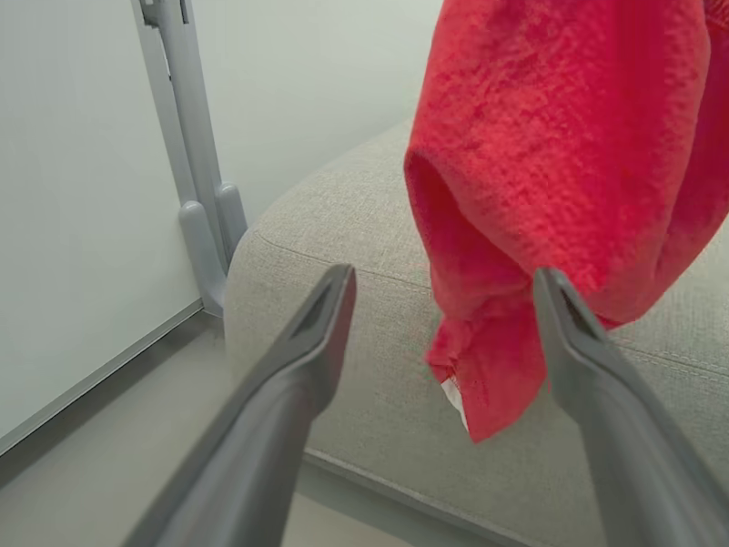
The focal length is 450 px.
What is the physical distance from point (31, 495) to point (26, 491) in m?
0.011

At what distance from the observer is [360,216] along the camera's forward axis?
396 mm

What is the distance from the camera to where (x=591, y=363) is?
7.5 cm

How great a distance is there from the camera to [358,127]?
99.2 cm

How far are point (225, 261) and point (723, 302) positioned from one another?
2.184 feet

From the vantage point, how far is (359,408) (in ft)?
1.266

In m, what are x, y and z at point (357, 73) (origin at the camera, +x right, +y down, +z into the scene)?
(-0.014, -0.420, 0.921)

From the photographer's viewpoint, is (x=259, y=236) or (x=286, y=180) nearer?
(x=259, y=236)

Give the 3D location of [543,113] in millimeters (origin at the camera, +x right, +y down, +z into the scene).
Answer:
(58, -53, 136)

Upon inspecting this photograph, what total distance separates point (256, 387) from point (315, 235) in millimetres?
324

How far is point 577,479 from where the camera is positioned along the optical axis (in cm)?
30.9

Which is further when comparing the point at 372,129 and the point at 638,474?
the point at 372,129

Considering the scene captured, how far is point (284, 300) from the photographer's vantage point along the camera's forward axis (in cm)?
39.1

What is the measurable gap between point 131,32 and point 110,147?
13.4cm

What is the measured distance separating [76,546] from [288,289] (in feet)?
1.267

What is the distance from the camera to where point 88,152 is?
1.735 ft

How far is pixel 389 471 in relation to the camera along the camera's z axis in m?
0.417

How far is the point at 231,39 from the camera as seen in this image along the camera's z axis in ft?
2.099

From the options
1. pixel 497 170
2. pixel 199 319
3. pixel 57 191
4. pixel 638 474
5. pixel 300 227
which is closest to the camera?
pixel 638 474

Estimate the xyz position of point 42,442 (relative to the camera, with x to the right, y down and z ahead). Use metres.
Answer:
(-0.407, 0.215, 0.620)

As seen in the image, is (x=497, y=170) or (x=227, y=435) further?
(x=497, y=170)

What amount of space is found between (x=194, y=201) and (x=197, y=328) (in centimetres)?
23.0

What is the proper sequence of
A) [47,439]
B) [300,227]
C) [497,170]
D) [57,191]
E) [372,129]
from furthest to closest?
[372,129] > [47,439] > [57,191] > [300,227] > [497,170]
